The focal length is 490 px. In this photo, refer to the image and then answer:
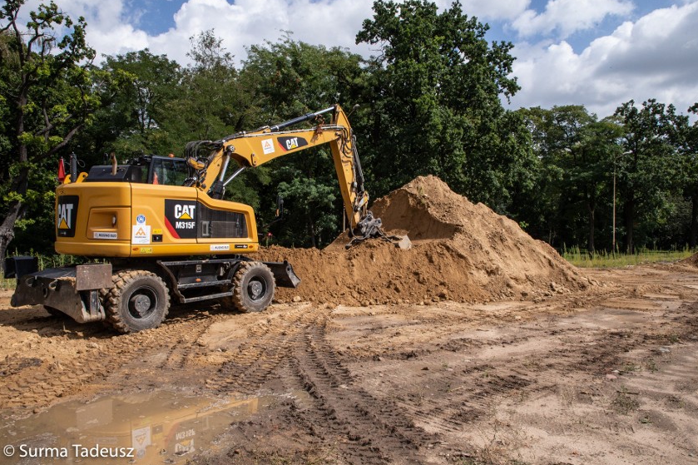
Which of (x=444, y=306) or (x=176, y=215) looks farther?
(x=444, y=306)

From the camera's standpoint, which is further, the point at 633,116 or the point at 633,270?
the point at 633,116

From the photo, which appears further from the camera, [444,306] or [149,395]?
[444,306]

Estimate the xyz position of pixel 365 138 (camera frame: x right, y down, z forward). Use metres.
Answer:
(0.81, -4.55, 23.89)

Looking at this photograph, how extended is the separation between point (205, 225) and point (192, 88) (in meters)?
17.0

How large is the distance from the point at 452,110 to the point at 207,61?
13754 millimetres

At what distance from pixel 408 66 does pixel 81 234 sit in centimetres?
1712

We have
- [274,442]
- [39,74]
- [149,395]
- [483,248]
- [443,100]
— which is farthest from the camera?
[443,100]

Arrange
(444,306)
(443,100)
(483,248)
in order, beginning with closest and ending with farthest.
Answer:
(444,306), (483,248), (443,100)

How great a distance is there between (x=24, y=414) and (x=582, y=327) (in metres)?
8.02

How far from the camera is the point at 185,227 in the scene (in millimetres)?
8135

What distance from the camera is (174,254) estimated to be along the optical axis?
8.07 m

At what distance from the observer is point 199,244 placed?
8354 millimetres

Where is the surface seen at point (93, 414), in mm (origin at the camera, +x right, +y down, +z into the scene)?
(-2340, 1669, 4527)

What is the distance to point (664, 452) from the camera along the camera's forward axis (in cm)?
377

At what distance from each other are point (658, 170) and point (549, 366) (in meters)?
29.1

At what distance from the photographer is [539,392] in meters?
5.10

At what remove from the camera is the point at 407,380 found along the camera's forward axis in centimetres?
545

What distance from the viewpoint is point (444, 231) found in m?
13.1

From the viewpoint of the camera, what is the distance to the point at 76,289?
6.70 m

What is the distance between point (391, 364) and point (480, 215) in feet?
29.4

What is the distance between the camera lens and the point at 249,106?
24.1m

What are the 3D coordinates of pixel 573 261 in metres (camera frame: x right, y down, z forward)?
(9.51, 1.23, 20.90)
